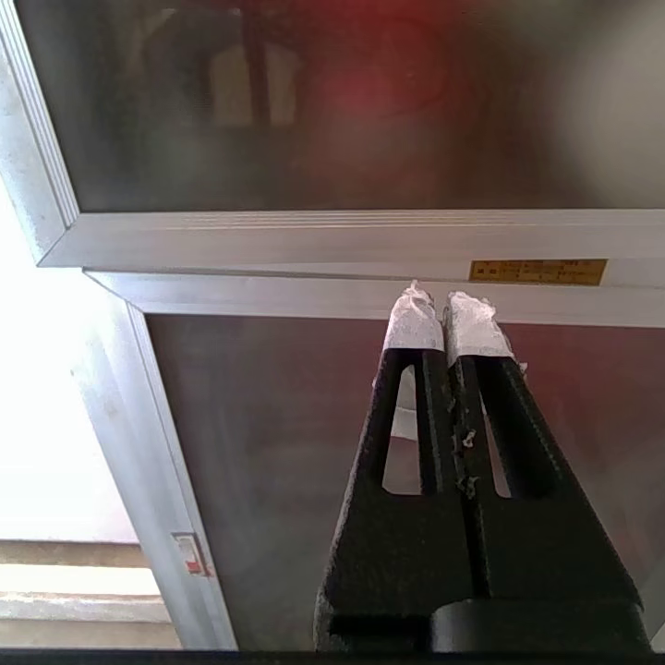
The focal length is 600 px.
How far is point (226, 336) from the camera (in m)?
0.42
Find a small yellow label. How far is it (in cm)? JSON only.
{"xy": [578, 271], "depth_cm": 38.1}
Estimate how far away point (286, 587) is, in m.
0.65
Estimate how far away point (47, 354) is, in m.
0.72
